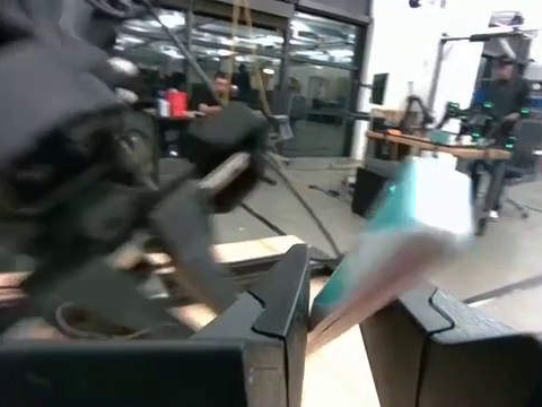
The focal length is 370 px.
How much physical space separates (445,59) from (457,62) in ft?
0.588

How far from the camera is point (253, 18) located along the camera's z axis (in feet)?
14.786

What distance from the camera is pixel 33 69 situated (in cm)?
13.2

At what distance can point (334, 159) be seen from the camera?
541.7 centimetres

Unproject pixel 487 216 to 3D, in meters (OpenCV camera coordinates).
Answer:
(2.262, 0.136, 3.662)

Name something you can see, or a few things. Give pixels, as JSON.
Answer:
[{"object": "thin teal-and-white food packet", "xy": [402, 231]}]

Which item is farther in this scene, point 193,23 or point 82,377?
point 193,23

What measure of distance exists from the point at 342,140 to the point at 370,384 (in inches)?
206.40

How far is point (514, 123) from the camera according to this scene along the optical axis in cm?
331.8

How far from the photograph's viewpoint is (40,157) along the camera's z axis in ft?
0.446

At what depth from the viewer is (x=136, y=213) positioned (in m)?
0.170

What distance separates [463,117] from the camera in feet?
11.361

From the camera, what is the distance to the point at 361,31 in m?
5.089

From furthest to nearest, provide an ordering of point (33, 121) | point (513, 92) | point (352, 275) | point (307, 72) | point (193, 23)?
point (307, 72)
point (193, 23)
point (513, 92)
point (33, 121)
point (352, 275)

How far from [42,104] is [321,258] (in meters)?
0.584

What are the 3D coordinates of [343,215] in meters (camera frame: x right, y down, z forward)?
(0.743, 0.119, 3.695)

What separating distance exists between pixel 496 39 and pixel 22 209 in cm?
445.0
